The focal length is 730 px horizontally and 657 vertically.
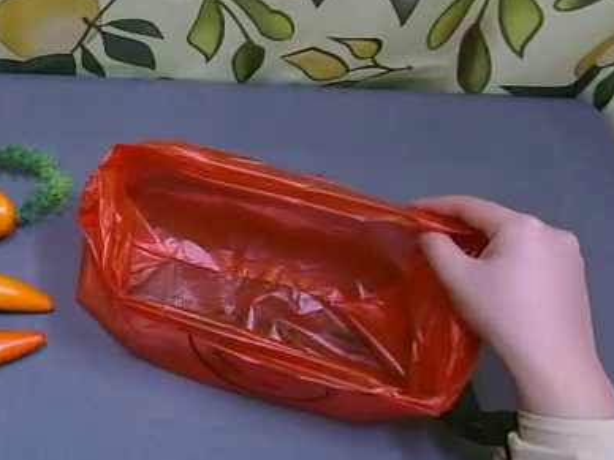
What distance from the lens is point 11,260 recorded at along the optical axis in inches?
23.88

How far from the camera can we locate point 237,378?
592 millimetres

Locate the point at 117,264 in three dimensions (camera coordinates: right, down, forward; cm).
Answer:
(-13.5, 3.2, 54.3)

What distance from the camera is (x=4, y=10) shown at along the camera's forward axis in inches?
24.93

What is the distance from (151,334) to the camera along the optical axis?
0.585 m

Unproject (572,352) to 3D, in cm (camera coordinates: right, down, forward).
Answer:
(15.4, 7.9, 55.2)

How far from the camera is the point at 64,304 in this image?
606 mm

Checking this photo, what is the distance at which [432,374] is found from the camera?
0.589 meters

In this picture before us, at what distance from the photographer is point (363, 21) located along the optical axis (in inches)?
29.46

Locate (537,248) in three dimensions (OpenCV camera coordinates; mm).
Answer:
(144, 9, 565)

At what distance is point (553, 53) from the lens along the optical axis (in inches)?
31.85

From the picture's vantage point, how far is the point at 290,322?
656mm
